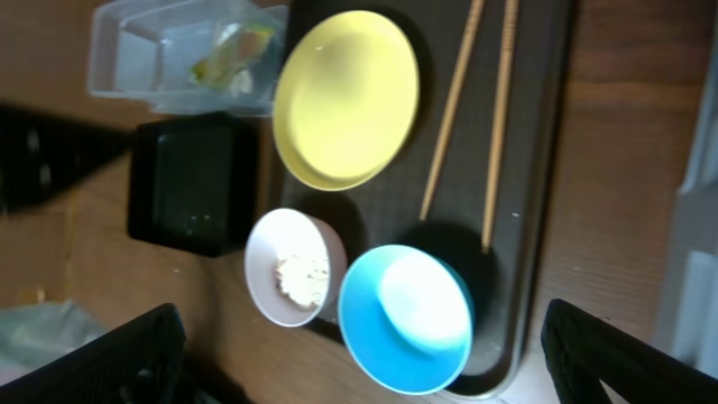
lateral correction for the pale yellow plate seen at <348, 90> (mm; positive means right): -10
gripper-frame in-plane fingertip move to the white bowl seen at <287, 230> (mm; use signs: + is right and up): [-77, -126]
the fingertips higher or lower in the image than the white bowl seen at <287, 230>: lower
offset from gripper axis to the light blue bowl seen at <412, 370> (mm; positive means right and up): [48, -196]
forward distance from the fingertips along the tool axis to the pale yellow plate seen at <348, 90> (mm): 328
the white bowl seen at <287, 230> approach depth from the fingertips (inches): 11.0
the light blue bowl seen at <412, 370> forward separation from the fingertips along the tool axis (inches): 6.1
